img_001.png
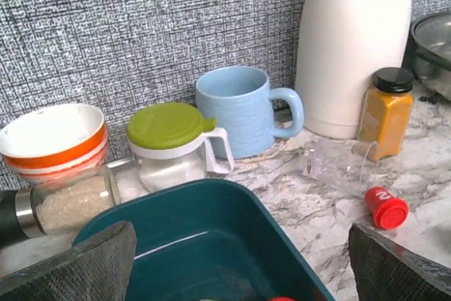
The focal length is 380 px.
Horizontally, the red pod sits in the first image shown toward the right.
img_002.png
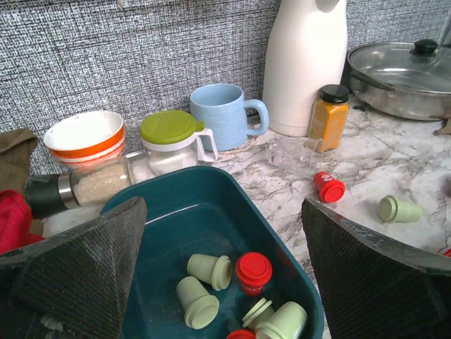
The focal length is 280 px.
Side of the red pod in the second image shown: right.
